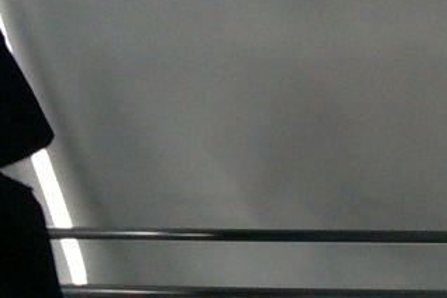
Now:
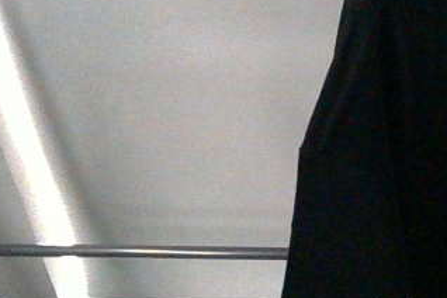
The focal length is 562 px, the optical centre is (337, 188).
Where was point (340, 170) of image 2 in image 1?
moved
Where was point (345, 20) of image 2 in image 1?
moved
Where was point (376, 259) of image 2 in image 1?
moved
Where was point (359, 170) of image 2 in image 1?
moved
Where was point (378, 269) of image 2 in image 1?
moved
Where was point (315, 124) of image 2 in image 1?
moved
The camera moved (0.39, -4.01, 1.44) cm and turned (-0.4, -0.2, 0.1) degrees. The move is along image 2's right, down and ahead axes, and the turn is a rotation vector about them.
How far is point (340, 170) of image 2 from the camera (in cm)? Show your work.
Same point in image 1: it moved, so can't triangulate
Depth by eye ≈ 31.1 cm
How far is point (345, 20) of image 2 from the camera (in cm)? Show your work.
Same point in image 1: it moved, so can't triangulate
Depth by eye ≈ 30.4 cm
